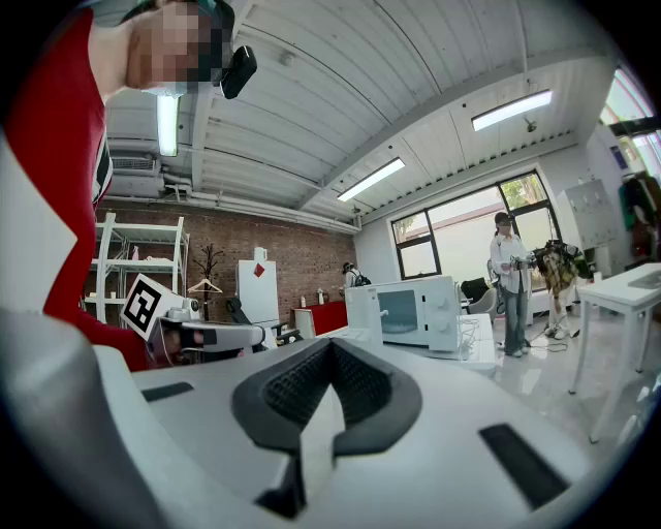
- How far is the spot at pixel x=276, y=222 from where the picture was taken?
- About 2985 mm.
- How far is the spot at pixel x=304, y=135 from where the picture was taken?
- About 1628 mm.
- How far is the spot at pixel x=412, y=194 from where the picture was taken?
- About 3078 mm.
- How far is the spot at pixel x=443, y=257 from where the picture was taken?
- About 2901 mm.
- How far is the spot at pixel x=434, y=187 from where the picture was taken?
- About 2715 mm.
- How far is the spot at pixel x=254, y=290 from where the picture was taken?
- About 1942 mm.
